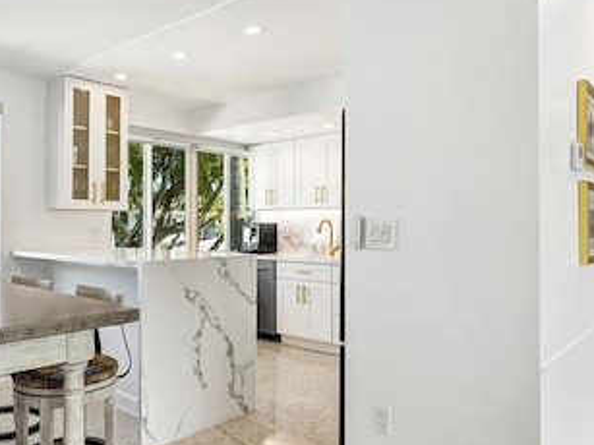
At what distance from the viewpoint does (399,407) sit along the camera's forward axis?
2.27 m

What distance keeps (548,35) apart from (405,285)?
1034 mm

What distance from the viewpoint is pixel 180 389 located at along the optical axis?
3210 mm

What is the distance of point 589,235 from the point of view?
102 inches

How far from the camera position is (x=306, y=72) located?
4.56 meters

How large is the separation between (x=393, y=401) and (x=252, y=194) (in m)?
4.37

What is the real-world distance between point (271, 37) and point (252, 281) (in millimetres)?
1616

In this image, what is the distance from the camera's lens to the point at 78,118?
4.44 m

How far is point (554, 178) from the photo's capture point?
2.16 m

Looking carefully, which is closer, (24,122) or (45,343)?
(45,343)

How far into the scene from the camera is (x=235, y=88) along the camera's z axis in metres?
4.94

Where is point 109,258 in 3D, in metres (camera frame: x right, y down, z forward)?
(-1.18, 0.22, 3.31)

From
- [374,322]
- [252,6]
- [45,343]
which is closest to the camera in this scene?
[45,343]

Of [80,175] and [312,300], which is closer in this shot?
[80,175]

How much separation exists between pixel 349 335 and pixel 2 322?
1390 millimetres

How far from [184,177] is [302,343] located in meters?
2.16

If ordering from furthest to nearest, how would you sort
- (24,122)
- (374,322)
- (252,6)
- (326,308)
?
(326,308)
(24,122)
(252,6)
(374,322)

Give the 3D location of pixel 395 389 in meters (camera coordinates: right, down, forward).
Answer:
(0.38, 0.67, 2.28)

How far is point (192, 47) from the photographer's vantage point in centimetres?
377

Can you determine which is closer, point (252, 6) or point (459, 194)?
point (459, 194)

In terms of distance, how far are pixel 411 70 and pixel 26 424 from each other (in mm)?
2233

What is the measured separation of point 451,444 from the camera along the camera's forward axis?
215 centimetres

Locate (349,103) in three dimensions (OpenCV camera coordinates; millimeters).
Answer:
(209, -513, 2454)
